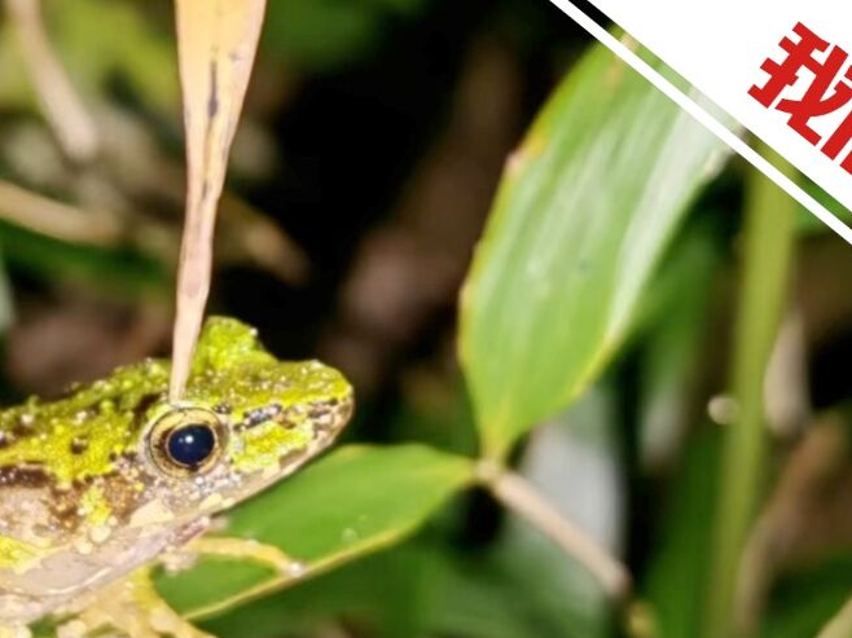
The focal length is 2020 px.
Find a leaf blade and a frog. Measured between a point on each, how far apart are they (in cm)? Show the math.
Leaf blade: at (574, 243), depth ≈ 17.4 cm
Frog: at (34, 520), depth ≈ 18.5 cm
Gap in the image plane ≈ 5.3 cm
Depth gap = 18.5 - 17.4 = 1.1 cm
Distance = √(gap in the image plane² + depth gap²) = √(5.3² + 1.1²) = 5.4 cm
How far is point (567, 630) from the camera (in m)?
0.23
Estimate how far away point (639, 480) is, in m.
0.24
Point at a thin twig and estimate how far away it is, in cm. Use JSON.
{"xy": [749, 407], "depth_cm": 18.9}
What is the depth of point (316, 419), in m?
0.17
